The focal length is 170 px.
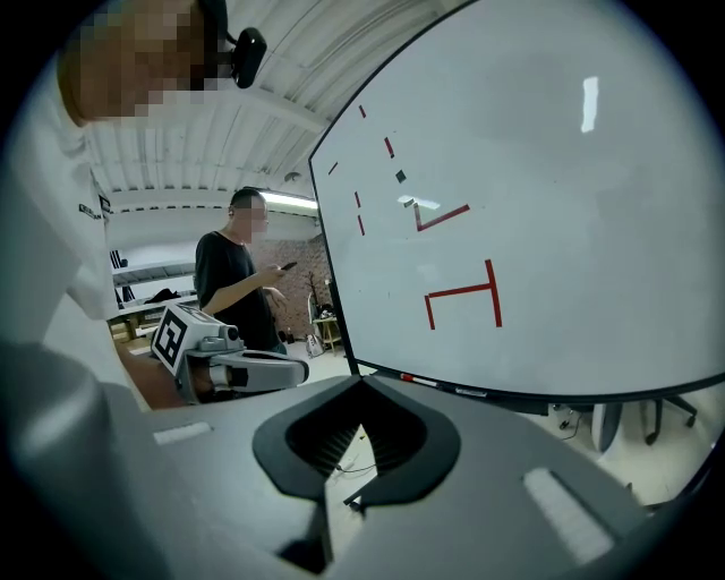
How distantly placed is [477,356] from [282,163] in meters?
2.632

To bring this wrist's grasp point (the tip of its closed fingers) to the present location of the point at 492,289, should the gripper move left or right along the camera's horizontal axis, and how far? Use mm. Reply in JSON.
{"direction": "right", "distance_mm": 235}

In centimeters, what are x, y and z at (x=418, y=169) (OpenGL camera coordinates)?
(11.8, 25.9, -31.5)

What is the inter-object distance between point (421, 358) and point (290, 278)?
4.342 metres

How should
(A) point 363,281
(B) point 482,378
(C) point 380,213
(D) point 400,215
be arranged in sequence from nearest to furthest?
(B) point 482,378 < (D) point 400,215 < (C) point 380,213 < (A) point 363,281

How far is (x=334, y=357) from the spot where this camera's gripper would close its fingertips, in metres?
3.120

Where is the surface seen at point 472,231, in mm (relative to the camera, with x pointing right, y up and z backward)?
(197, 104, -269)

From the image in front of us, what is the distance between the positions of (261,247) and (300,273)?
1.990 m

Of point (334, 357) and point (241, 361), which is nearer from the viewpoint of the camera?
point (241, 361)

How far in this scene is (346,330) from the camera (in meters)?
0.649

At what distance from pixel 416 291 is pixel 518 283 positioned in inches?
8.25

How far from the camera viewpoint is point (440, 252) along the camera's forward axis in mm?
326

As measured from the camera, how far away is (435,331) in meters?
0.366

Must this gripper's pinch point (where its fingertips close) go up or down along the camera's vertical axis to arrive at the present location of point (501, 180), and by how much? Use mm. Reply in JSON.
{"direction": "up", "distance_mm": 234}

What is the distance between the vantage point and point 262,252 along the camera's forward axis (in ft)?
15.440

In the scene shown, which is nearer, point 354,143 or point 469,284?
point 469,284

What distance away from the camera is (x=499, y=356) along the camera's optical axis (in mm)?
263

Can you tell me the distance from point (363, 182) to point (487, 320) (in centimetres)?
46.2

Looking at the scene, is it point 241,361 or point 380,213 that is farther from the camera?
point 380,213

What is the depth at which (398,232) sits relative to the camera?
39.3 cm

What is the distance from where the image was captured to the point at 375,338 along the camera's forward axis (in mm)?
528

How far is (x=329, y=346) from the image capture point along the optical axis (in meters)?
3.352

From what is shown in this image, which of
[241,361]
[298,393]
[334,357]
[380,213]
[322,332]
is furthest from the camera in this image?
[322,332]

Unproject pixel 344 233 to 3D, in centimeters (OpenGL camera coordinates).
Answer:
(-6.2, 18.4, -54.7)

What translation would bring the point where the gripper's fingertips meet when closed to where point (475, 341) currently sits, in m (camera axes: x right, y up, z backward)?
(0.229, -0.051, -0.191)

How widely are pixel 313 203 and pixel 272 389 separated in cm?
271.2

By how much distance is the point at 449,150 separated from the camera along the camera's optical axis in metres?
0.256
